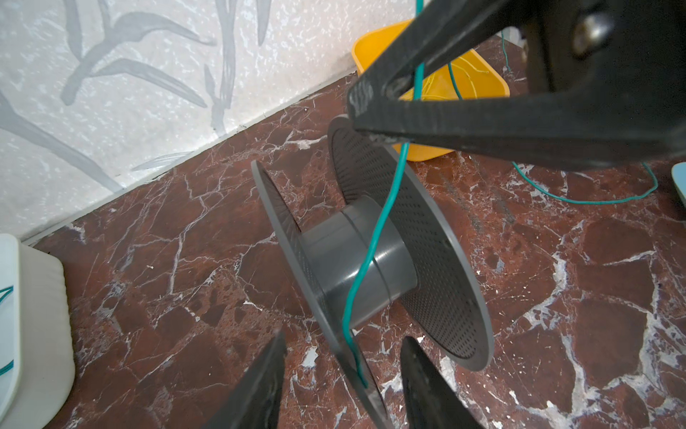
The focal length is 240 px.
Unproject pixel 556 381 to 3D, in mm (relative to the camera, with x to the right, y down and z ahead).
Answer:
(201, 147, 225)

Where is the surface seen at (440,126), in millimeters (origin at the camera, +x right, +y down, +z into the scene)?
(29, -24, 71)

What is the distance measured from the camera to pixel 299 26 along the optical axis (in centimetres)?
41.6

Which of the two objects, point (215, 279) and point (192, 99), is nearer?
point (215, 279)

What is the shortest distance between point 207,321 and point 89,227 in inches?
10.85

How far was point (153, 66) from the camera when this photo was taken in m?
0.351

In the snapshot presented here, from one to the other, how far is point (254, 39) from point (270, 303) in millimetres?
386

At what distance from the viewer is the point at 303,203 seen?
352 millimetres

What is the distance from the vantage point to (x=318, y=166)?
0.379 metres

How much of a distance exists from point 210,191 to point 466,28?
15.71 inches

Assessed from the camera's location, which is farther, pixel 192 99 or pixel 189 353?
pixel 192 99

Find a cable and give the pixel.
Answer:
(384, 218)

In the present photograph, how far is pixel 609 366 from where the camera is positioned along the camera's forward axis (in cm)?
22.5

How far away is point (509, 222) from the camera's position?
300mm

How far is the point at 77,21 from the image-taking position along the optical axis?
0.288 meters

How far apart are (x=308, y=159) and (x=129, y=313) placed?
12.15 inches

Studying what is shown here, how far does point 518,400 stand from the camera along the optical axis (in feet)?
0.730

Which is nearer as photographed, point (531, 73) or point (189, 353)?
point (531, 73)
